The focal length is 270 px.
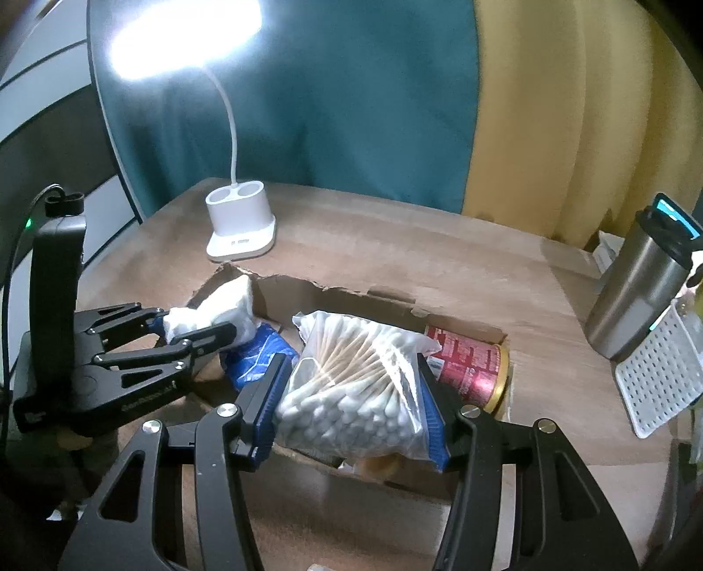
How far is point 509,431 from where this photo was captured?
0.07 metres

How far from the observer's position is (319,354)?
123 millimetres

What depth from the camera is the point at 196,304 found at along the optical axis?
217 millimetres

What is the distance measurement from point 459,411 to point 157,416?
272 mm

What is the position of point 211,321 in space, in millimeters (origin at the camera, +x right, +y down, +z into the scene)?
(-101, 24, 184)

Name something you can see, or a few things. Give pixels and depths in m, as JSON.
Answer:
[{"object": "cotton swab bag", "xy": [351, 374], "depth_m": 0.110}]

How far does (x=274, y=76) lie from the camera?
1.082 ft

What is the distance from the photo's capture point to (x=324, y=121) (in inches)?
14.65

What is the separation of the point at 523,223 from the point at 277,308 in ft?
1.26

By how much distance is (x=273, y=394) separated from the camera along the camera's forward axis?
9.0 cm

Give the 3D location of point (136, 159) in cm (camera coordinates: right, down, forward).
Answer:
(-46.4, -28.9, 41.1)

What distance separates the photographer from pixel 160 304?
30.4 centimetres

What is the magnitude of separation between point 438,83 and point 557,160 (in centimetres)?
19.0

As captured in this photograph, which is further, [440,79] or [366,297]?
[440,79]

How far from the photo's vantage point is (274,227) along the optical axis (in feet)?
1.25

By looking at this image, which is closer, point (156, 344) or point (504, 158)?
point (156, 344)

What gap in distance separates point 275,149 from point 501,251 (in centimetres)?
42.8

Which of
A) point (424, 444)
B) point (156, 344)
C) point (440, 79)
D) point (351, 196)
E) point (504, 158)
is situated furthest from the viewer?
point (351, 196)
